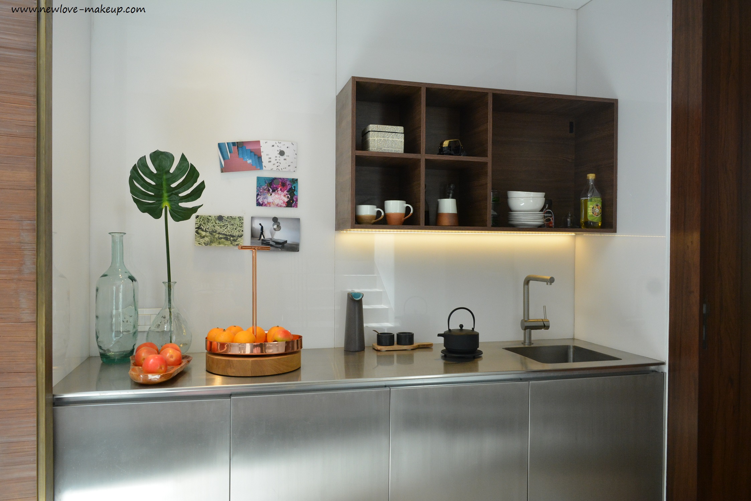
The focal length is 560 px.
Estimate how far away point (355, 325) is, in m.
2.44
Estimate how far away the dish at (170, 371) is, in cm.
196.9
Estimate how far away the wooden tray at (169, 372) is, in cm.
196.9
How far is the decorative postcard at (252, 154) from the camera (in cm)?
242.1
